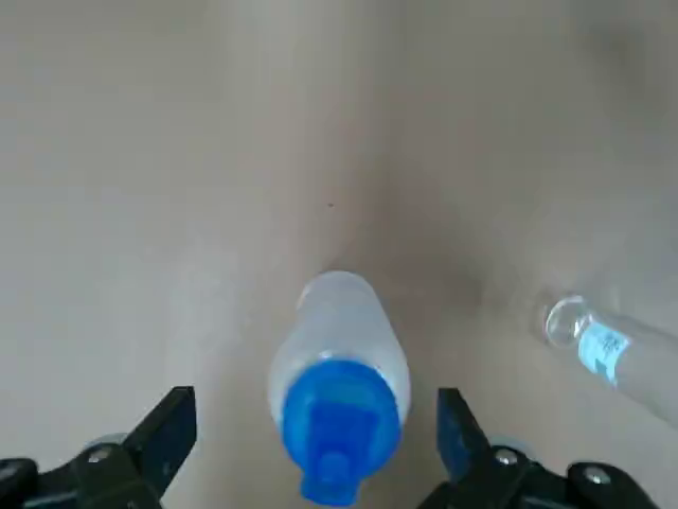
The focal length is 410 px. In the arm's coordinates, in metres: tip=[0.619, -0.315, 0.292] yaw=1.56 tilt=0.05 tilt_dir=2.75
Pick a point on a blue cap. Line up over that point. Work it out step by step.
Blue cap: pixel (339, 425)
Where the gripper would land: (320, 378)
Offset right in the image ≈ 0.008 m
Offset up in the image ≈ -0.012 m
Image right, in the arm's axes = (cos(yaw), sin(yaw)) = (cos(1.56), sin(1.56)) = (0.011, 1.000)
Image up, in the arm's axes = (-sin(yaw), cos(yaw)) = (-1.000, 0.011)
Move = offset right · image right + offset up · image up = 0.008 · (0.011, 1.000) + (-0.012) · (-1.000, 0.011) = (0.012, 0.008) m
New position = tip + move = (0.619, -0.315) + (0.012, 0.008) = (0.631, -0.307) m
Length of the move = √(0.012² + 0.008²) = 0.014 m
Already lined up (within 0.02 m)? 0.014 < 0.02, so yes
